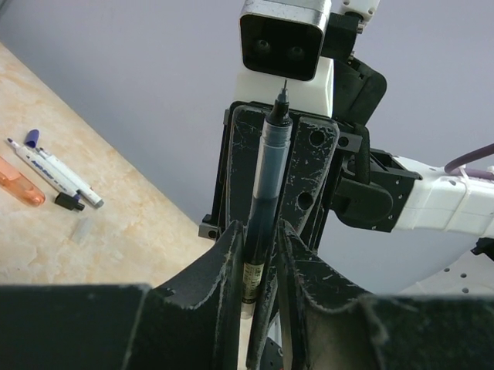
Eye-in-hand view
Forward gap along the gripper's pointing direction between gripper tips and the black cap at (66, 200), in centimeters? Leave out the unit.
17.1
would 20 cm of forward travel leave the gripper short of the purple cap at (32, 136)
yes
how much left or right till im lined up with the purple cap at (32, 136)
Give it in centimeters.
left by 30.9
side-to-side offset of the very thin dark pen at (277, 125) from fingertips
Give it in centimeters.
right by 0.6
Compute the distance along the gripper's forward axis from the finger tips to the very thin dark pen at (277, 125). Give it in centimeters. Leave out the unit.
0.9
Where does the black cap at (66, 200) sit, left or right, with respect to the gripper?
left
